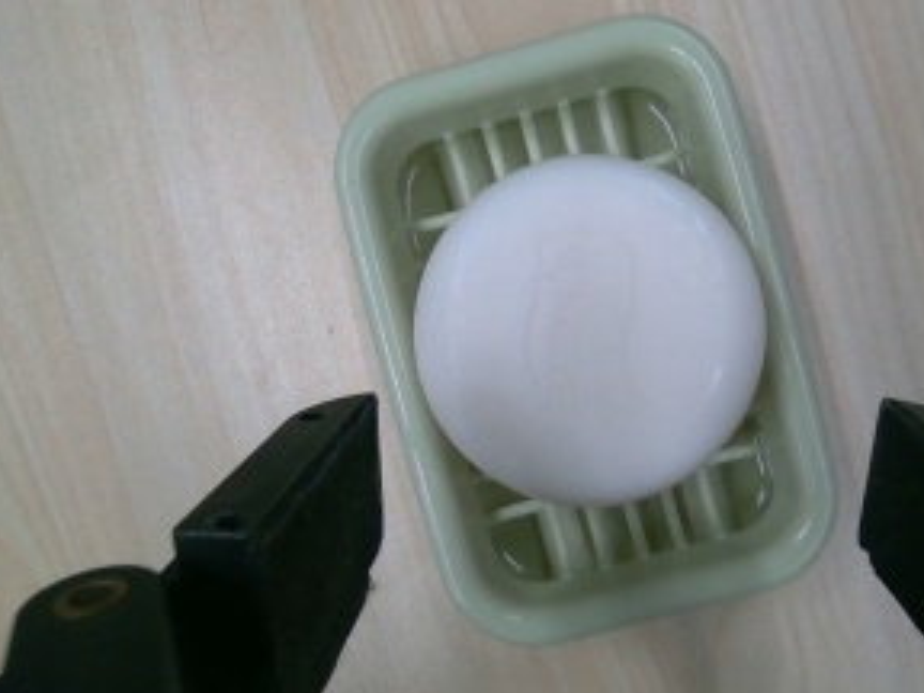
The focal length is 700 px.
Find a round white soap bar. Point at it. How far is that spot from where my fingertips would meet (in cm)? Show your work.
Where the fingertips would meet: at (609, 425), depth: about 11.2 cm
Round white soap bar: at (591, 348), depth: about 12.3 cm
Forward = object depth - fingertip depth = 12.3 - 11.2 = 1.1 cm
Right of the fingertips: about -0.2 cm
Down from the fingertips: about -1.3 cm
Total distance = sqrt(forward^2 + right^2 + down^2) = sqrt(1.1^2 + (-0.2)^2 + (-1.3)^2) = 1.7 cm
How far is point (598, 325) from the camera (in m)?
0.123
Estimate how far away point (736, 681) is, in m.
0.179
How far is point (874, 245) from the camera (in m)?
0.174
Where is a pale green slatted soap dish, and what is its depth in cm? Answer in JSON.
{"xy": [794, 421], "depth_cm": 14.1}
